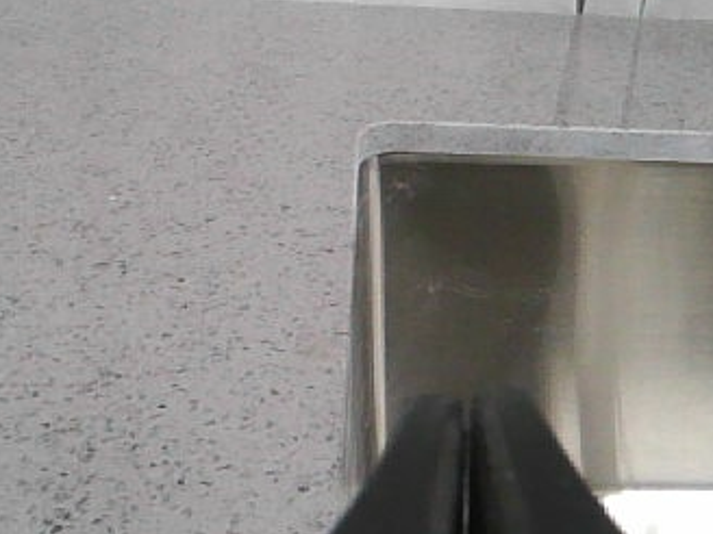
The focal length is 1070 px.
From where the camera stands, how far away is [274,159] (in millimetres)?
428

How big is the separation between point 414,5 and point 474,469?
0.533m

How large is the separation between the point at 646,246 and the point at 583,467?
0.416 feet

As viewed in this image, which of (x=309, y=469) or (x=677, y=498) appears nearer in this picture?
(x=309, y=469)

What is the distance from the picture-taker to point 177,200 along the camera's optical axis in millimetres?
394

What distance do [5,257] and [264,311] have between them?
89mm

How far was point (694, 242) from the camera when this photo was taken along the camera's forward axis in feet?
1.565

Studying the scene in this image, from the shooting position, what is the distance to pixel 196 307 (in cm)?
33.3

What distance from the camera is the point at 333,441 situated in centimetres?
27.9

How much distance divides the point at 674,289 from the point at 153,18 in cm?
30.0

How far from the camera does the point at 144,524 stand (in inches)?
10.03

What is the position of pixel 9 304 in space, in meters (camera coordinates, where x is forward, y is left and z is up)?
(0.332, 0.102, -0.011)

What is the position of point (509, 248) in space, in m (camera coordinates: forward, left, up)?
(0.478, -0.068, 0.008)

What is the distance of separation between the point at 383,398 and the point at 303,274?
0.145 meters

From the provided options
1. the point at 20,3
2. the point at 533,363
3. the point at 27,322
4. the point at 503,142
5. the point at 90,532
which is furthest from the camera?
the point at 20,3

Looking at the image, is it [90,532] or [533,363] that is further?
[533,363]

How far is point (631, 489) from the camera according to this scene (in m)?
0.544

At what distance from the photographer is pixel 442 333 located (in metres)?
0.497

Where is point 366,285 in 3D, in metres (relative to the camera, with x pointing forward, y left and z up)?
(0.349, -0.003, -0.006)

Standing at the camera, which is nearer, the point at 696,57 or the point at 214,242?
the point at 214,242

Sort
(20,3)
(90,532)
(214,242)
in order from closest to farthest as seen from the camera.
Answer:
(90,532)
(214,242)
(20,3)

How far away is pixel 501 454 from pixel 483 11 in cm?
53.1

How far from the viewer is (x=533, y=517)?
0.298 feet
